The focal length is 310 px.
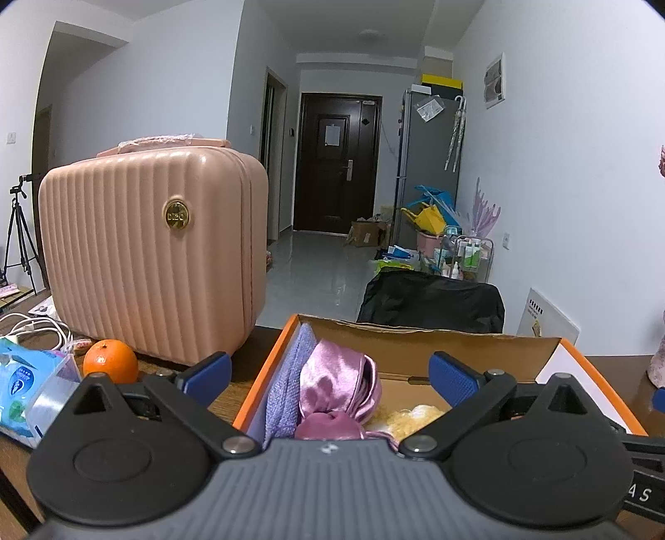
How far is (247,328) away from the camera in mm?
339

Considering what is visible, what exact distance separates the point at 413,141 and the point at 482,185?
33.38 inches

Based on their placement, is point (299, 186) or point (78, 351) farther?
point (299, 186)

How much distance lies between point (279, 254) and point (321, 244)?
764 mm

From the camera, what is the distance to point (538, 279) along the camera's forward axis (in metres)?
1.148

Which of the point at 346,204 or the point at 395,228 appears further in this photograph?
the point at 346,204

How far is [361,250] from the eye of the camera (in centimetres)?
384.9

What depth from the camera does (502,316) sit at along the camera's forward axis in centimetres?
93.6

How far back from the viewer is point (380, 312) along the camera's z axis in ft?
3.480

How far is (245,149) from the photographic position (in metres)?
2.693

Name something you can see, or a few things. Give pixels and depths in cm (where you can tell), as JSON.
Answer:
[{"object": "orange-edged cardboard box", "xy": [437, 337], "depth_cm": 31.5}, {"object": "pink ribbed suitcase", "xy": [154, 249], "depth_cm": 26.0}, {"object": "blue tissue pack", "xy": [29, 386]}, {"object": "lilac towel", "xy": [287, 382], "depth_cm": 19.8}, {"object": "yellow plush", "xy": [412, 416], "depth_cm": 21.3}, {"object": "purple satin cloth", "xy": [337, 382], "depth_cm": 17.9}]

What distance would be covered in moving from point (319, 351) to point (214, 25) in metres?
2.986

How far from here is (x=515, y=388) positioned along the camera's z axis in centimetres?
8.3

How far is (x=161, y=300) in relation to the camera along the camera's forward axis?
27.8 centimetres

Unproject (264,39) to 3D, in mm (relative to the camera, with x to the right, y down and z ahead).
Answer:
(-681, -2454, 2447)

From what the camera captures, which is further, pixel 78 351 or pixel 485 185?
pixel 485 185

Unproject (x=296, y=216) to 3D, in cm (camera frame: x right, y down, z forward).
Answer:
(-52.1, -93.4, 464.6)

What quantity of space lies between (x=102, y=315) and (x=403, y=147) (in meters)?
2.695
